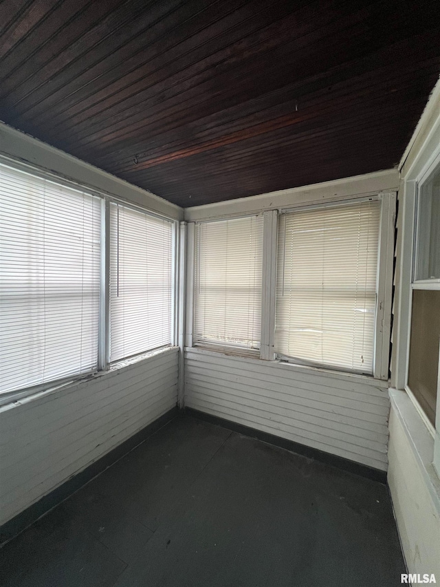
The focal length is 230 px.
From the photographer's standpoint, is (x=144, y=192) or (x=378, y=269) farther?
(x=144, y=192)

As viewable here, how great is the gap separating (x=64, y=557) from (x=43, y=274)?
6.01 feet

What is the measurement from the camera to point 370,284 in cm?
210

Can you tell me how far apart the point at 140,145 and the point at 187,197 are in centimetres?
100

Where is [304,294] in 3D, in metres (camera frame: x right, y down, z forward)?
(0.89, 0.01, 2.39)

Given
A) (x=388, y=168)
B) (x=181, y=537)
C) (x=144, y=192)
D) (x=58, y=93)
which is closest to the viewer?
(x=58, y=93)

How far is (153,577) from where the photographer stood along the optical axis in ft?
4.36

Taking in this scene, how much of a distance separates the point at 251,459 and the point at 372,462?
108 centimetres

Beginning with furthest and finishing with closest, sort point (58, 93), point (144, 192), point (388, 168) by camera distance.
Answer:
1. point (144, 192)
2. point (388, 168)
3. point (58, 93)

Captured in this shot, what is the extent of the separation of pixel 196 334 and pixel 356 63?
271 cm

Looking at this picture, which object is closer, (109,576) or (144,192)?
(109,576)

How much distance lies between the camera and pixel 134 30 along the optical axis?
928 mm

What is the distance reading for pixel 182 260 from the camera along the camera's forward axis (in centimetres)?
301

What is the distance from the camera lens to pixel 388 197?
198 cm

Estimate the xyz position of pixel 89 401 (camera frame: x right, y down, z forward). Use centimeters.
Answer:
(-113, 93, 198)

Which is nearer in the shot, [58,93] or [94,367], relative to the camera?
[58,93]

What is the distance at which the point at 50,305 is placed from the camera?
70.0 inches

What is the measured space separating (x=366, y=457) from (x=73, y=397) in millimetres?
2595

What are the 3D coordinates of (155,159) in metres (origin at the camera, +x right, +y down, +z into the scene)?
(-0.54, -1.11, 1.90)

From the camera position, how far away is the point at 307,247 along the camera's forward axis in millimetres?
2369

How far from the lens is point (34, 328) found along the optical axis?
5.53 feet

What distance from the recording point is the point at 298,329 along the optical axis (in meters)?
2.42

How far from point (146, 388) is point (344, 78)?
292 centimetres
